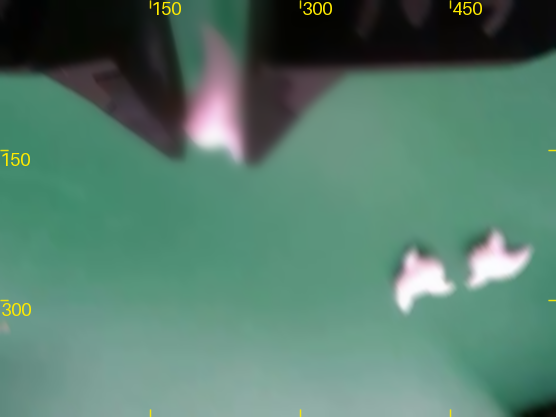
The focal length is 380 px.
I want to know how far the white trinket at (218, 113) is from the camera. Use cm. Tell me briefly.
10.0 cm or so.
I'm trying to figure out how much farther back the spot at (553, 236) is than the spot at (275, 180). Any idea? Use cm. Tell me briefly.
I'd say 3.6 cm.
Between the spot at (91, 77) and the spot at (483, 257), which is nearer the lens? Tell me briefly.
The spot at (91, 77) is nearer the lens.
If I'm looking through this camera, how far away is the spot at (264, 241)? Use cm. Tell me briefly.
Around 17.5 cm.
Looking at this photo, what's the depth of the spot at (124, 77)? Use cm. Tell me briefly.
The camera is 6.4 cm from the spot at (124, 77).
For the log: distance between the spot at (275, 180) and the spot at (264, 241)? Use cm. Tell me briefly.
Looks like 3.3 cm.
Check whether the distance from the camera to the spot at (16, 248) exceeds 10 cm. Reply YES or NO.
YES
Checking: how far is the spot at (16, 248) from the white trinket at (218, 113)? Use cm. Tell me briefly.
Approximately 13.0 cm.
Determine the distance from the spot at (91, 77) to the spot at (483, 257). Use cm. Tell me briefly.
Looks like 19.0 cm.
